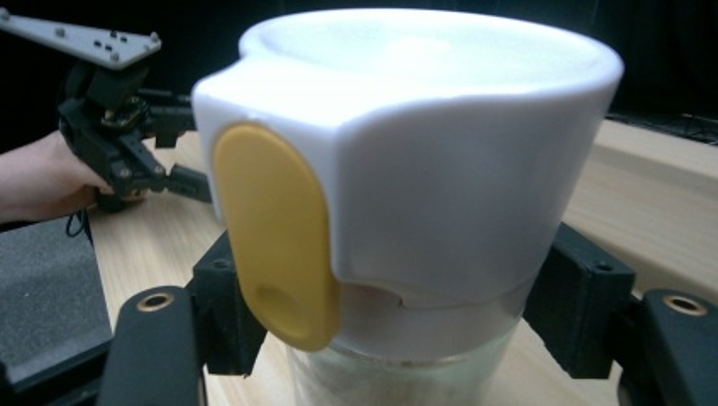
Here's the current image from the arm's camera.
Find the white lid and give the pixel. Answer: (424, 153)
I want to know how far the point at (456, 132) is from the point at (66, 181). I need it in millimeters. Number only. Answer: 359
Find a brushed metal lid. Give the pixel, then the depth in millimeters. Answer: not in view
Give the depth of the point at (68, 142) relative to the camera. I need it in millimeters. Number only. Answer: 288
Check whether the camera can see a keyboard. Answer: no
